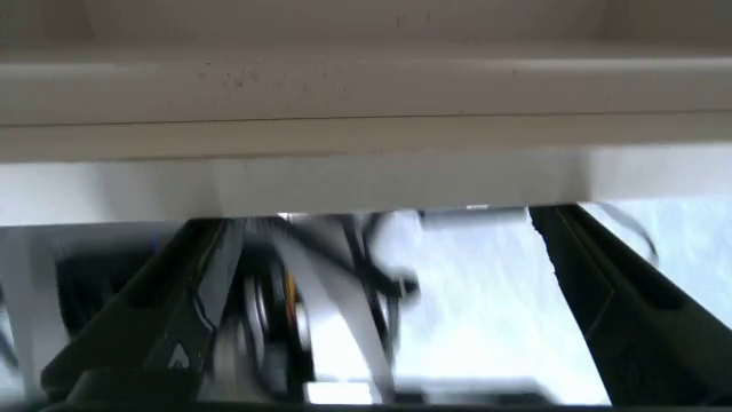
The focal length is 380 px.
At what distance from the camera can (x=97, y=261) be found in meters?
0.461

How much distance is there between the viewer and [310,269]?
46.2 cm

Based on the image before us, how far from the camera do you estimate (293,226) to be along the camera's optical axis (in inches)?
17.33

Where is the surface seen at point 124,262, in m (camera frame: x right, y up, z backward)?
(-0.300, -0.073, -0.464)

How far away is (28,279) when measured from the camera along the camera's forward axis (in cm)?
44.3

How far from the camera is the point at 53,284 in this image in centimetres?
45.5

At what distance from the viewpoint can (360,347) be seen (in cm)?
50.4

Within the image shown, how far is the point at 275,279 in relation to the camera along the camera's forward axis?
46.5cm

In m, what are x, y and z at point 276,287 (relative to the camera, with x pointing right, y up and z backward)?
(-0.110, -0.105, -0.469)

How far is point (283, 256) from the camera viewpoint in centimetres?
45.3

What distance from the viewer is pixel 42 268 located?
449 millimetres
